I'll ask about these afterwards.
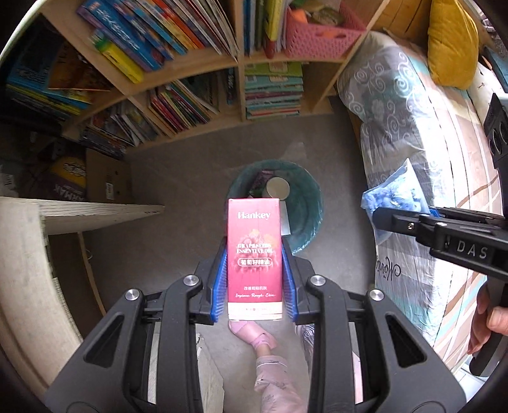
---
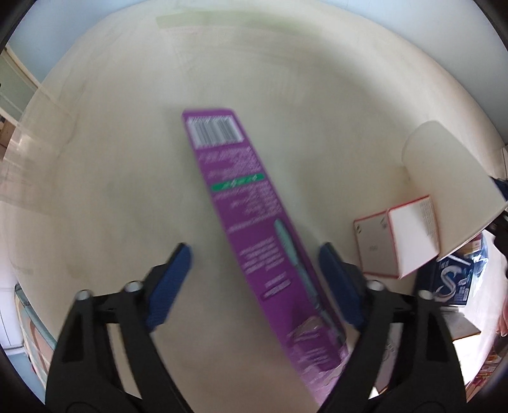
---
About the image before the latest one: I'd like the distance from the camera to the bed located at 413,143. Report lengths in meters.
about 0.355 m
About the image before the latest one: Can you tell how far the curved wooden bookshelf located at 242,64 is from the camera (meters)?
about 0.384 m
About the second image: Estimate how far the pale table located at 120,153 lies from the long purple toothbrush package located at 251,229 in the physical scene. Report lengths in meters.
about 0.119 m
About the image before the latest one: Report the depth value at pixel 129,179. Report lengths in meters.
about 0.690 m
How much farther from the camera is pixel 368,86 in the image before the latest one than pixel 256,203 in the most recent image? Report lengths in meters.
0.349 m
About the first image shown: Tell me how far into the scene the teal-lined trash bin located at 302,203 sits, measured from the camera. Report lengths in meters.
about 0.561 m
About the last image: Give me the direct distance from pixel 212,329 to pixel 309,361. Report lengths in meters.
about 0.059 m
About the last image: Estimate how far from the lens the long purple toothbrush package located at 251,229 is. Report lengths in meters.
about 0.097 m
